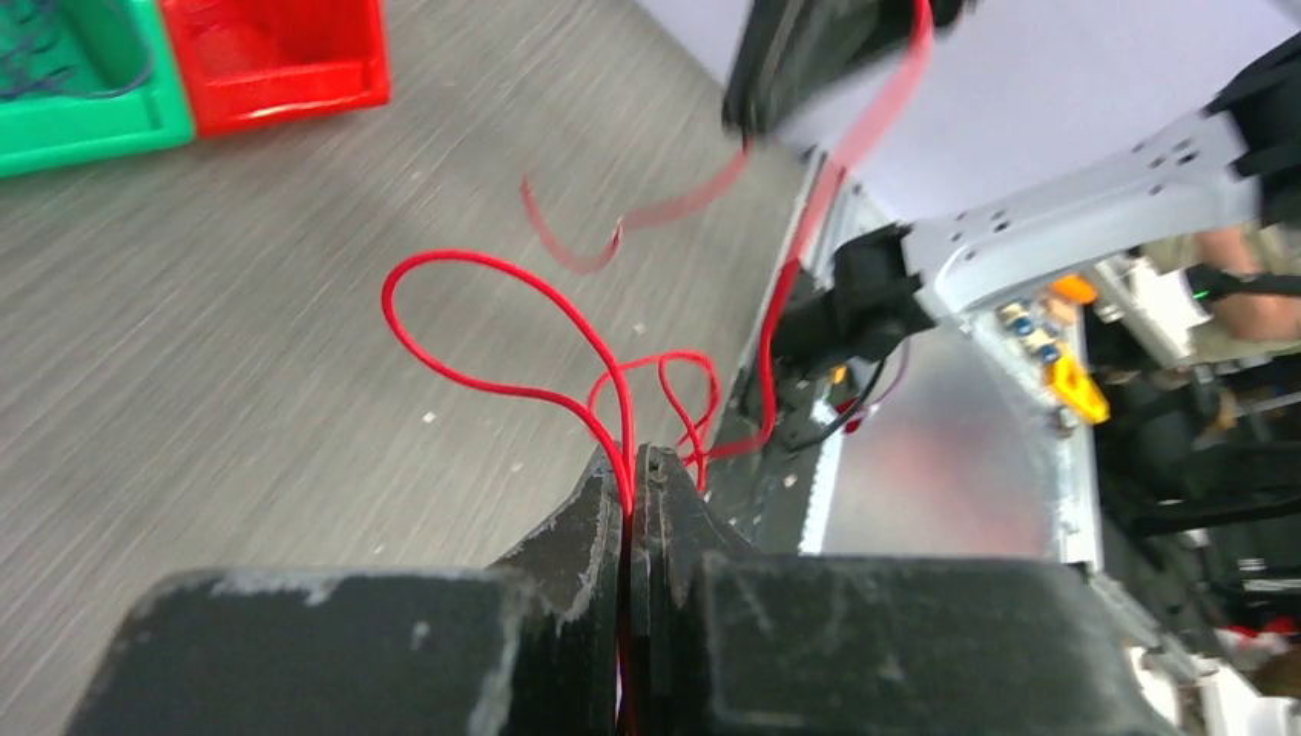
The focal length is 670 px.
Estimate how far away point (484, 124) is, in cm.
50.4
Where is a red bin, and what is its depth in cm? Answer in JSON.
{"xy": [260, 83], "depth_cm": 36.2}
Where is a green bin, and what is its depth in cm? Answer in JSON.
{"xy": [97, 45], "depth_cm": 33.6}
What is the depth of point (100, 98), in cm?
30.9
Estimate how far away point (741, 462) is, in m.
0.533
